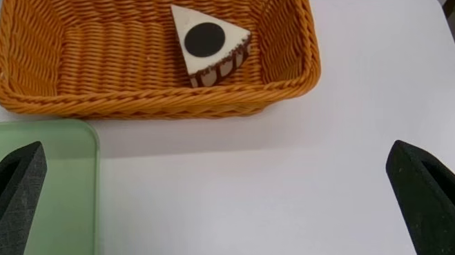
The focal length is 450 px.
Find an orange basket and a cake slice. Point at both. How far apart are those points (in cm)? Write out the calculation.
Orange basket: pixel (88, 56), depth ≈ 50.6 cm
Cake slice: pixel (214, 40), depth ≈ 44.0 cm
Offset in the image plane ≈ 13.7 cm
Depth offset = 50.6 - 44.0 = 6.6 cm
Distance = √(offset in the image plane² + depth offset²) = √(13.7² + 6.6²) = 15.2 cm
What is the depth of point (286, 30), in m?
0.449
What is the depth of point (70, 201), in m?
0.444
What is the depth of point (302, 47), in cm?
41.3
